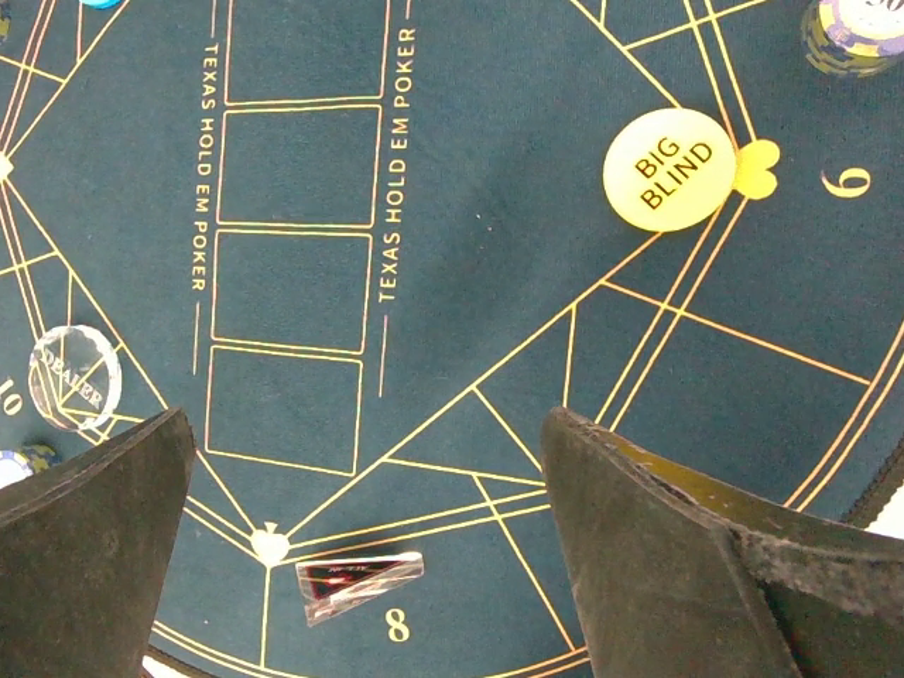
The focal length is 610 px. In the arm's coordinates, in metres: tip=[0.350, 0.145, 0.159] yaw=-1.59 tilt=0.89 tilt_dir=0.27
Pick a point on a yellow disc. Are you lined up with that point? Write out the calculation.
Yellow disc: pixel (671, 154)
Spot straight below the gripper: (473, 374)
Offset right in the picture ≈ 0.084 m
Offset up in the picture ≈ 0.095 m
Picture right, in the arm's axes = (cos(yaw), sin(yaw)) = (cos(-1.59), sin(-1.59)) = (-0.019, -1.000)
Picture up, in the arm's axes = (-sin(yaw), cos(yaw)) = (1.000, -0.019)
Move = offset right · picture right + offset up · picture up = 0.084 · (-0.019, -1.000) + 0.095 · (1.000, -0.019) = (0.093, -0.086) m
New position = tip + move = (0.350, 0.145) + (0.093, -0.086) = (0.443, 0.059) m
Distance to move = √(0.093² + (-0.086)²) = 0.127 m
Lined up (within 0.02 m)? 0.127 ≥ 0.02, so no
